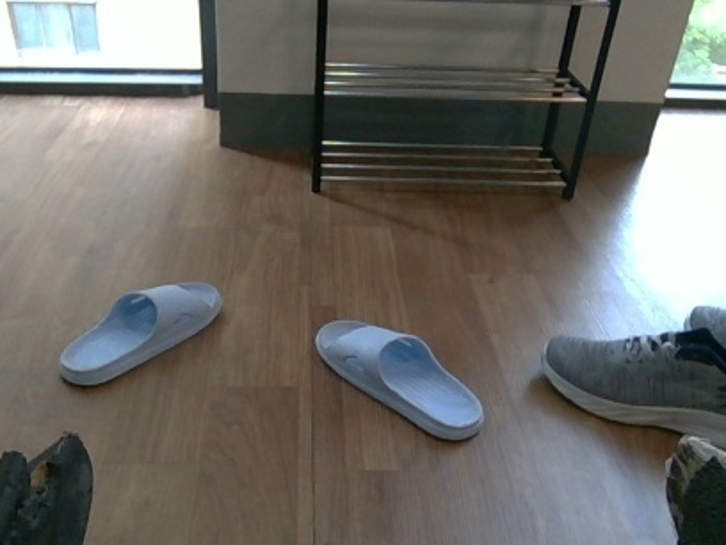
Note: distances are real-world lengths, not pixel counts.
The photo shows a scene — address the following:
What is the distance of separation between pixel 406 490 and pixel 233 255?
21.26 inches

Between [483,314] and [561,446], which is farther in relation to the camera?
[483,314]

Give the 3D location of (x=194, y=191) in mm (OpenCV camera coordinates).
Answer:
(-325, -156, 1360)

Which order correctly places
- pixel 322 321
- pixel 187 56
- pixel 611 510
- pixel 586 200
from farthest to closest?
1. pixel 187 56
2. pixel 586 200
3. pixel 322 321
4. pixel 611 510

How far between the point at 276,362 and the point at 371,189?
580 millimetres

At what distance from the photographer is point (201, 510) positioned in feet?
2.278

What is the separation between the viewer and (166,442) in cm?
76.8

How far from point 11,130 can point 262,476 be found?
1.281m

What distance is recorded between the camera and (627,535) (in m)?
0.708

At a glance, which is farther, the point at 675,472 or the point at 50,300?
the point at 50,300

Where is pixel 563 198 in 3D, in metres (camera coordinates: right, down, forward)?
(0.380, -0.140, 1.399)

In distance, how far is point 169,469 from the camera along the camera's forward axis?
736mm

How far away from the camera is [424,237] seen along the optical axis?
4.018 ft

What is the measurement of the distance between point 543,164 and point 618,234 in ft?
1.124

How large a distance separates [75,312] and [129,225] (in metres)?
0.282

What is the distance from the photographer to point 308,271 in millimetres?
1103

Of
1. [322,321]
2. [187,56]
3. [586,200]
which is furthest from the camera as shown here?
[187,56]

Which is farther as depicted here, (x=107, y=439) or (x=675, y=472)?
(x=107, y=439)

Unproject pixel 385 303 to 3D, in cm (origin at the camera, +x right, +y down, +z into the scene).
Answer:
(3.1, 4.6, 103.5)

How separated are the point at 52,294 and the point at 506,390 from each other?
25.77 inches

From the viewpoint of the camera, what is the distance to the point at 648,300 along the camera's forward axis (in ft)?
3.544

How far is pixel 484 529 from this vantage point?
0.703 metres

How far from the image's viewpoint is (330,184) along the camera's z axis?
1421mm
